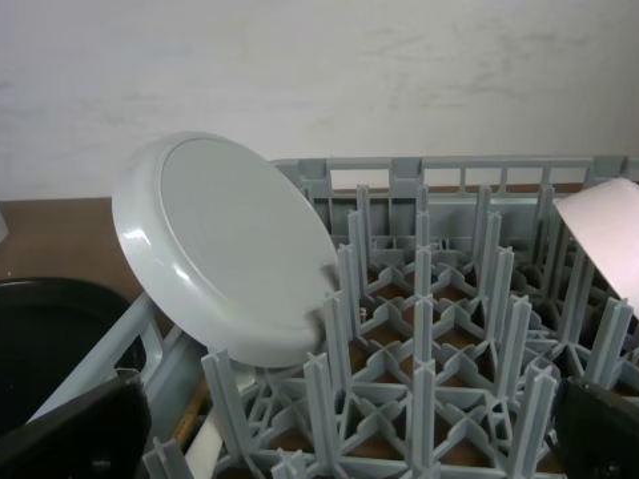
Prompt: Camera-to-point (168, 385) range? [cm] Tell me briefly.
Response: Maybe 27.3 centimeters.

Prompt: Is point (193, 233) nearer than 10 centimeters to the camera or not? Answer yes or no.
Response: No.

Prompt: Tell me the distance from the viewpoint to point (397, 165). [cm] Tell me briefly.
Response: Roughly 41.5 centimeters.

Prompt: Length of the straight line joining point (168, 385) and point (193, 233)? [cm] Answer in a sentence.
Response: They're about 10.1 centimeters apart.

